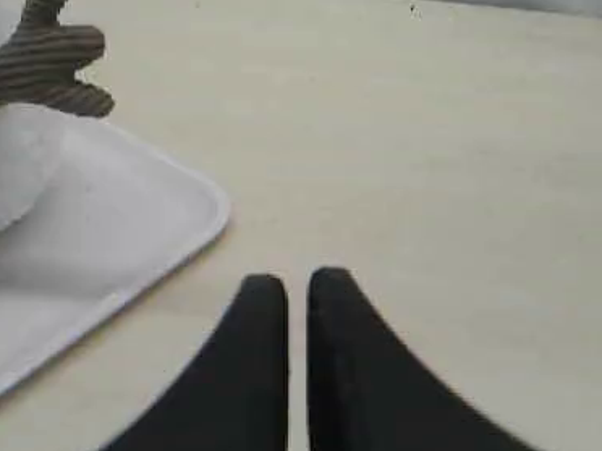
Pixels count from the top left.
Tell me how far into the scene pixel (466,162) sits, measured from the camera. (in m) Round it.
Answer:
Somewhere near 0.51 metres.
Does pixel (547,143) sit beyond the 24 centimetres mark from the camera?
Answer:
yes
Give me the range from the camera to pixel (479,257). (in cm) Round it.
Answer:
It's roughly 44 centimetres from the lens.
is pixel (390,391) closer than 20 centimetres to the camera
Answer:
yes
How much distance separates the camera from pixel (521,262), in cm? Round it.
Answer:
Around 44 centimetres.
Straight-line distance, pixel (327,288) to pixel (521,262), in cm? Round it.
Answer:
I'd say 35 centimetres.
